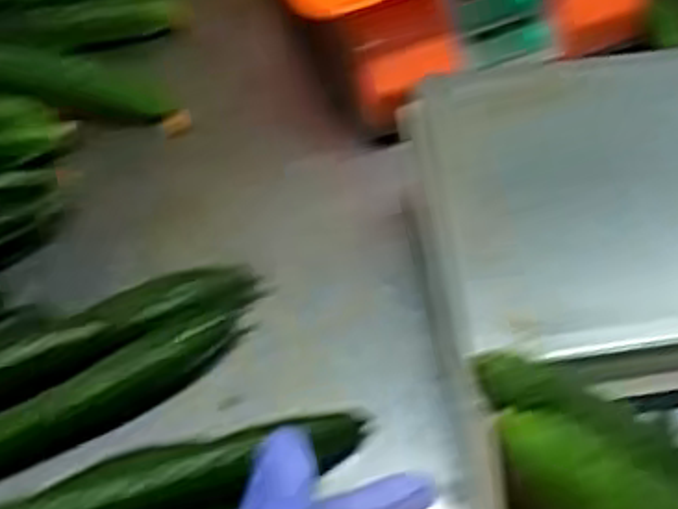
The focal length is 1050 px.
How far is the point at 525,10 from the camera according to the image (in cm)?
76.4

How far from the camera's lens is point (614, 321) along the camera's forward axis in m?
0.549

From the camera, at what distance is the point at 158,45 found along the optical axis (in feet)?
2.885

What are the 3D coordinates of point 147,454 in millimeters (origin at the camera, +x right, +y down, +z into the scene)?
(-105, 111, 602)

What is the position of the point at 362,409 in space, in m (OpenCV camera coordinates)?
(0.015, 0.094, 0.639)

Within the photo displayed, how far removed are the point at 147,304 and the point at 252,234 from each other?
4.37 inches

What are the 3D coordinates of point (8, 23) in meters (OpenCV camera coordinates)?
(-0.243, -0.172, 0.816)

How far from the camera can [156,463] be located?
59.6cm

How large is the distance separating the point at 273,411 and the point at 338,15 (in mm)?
271

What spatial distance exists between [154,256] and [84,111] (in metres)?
0.127

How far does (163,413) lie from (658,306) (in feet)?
1.020

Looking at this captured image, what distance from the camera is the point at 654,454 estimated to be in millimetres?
335

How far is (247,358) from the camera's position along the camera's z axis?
0.687m

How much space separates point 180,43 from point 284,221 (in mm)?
219

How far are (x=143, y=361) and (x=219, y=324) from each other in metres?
0.052

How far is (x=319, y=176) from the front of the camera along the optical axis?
2.619 feet

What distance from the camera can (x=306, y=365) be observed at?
2.206 feet

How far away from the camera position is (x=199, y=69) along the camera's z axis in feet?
2.947
